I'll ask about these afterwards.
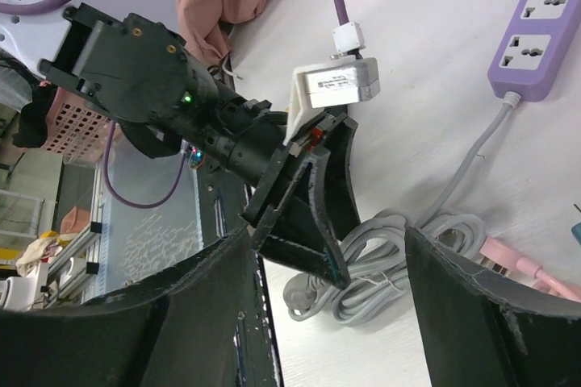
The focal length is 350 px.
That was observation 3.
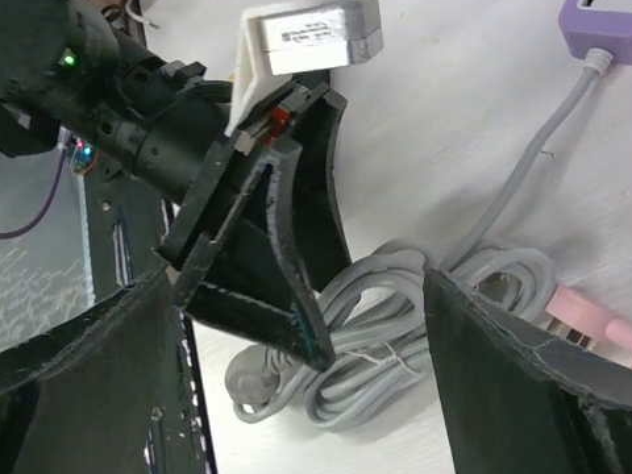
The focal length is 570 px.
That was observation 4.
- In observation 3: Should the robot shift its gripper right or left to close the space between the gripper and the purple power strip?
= right
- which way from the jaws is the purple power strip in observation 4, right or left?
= right
